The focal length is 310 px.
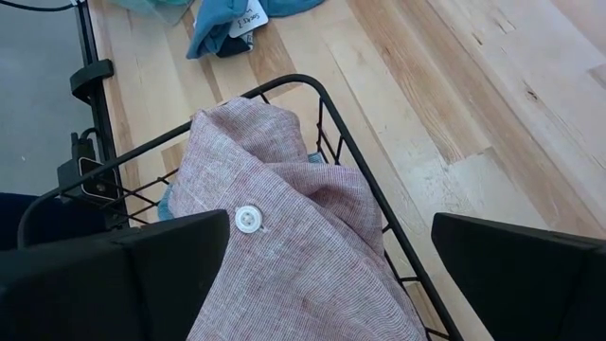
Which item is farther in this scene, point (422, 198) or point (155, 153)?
point (155, 153)

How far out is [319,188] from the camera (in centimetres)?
16.3

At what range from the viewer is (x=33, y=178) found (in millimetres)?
1404

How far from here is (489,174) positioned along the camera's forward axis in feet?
0.915

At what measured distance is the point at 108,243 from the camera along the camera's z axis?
0.199 feet

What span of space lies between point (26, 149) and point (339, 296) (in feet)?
6.246

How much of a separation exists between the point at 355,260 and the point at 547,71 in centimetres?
30.0

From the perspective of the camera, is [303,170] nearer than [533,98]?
Yes

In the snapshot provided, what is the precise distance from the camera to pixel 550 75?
29.4 centimetres

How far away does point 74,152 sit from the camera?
31.7 cm

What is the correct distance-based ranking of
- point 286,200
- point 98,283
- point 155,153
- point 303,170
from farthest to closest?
1. point 155,153
2. point 303,170
3. point 286,200
4. point 98,283

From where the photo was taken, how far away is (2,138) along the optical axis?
1.522m

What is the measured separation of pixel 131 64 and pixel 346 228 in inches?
15.23

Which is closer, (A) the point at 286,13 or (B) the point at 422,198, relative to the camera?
(B) the point at 422,198

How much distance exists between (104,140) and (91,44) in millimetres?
158

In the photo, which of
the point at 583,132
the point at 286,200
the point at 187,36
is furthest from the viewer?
the point at 187,36

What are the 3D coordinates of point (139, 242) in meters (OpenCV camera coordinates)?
(-0.035, 0.015, 0.064)

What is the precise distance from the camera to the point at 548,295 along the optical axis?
0.066 metres

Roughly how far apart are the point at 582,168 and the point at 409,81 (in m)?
0.170

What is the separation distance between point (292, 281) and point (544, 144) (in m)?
0.271

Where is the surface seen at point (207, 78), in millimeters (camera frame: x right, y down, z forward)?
(-117, -115, 372)

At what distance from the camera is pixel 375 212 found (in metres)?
0.166

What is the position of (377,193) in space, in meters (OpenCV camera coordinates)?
(0.040, 0.012, 0.168)
